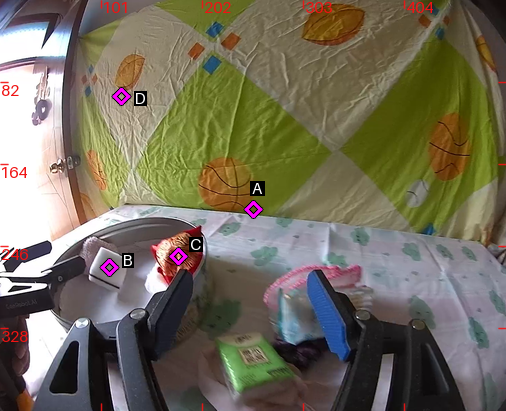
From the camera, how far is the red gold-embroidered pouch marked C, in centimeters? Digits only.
24.5

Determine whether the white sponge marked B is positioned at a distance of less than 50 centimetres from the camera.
yes

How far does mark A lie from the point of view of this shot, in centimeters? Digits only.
50.7

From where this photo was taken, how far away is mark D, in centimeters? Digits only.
47.9

